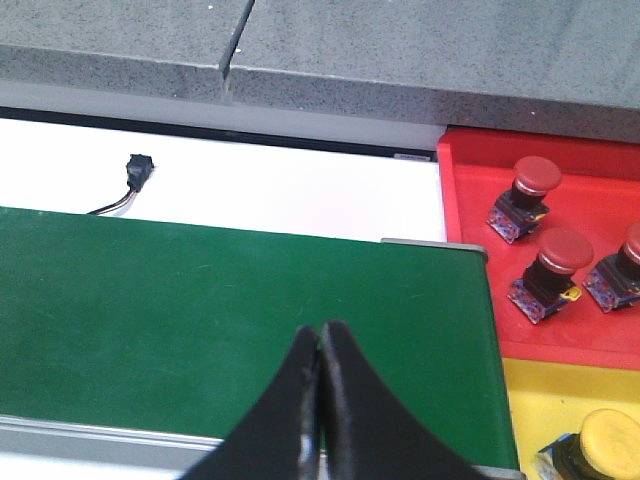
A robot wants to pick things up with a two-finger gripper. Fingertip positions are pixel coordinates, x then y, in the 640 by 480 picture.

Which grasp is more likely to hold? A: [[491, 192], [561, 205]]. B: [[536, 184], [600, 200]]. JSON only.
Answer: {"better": "A", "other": "finger_hits_object"}

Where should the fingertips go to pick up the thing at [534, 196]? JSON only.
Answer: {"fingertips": [[493, 182], [560, 210]]}

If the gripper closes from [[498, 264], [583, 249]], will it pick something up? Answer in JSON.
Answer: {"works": true}

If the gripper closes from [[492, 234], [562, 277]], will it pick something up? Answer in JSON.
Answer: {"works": false, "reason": "finger_hits_object"}

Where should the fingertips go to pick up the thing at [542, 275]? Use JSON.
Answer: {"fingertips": [[514, 249], [589, 293]]}

